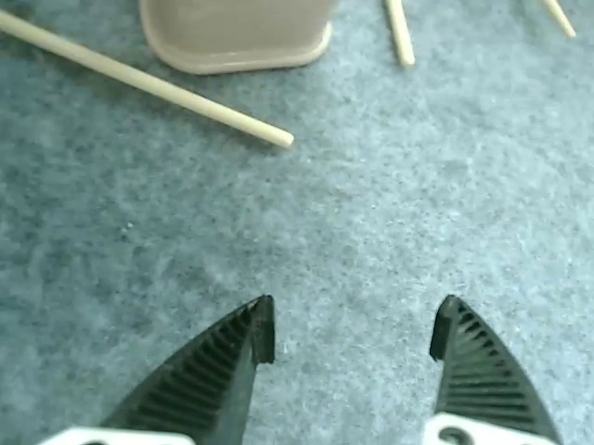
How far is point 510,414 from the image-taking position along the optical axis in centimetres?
8.1
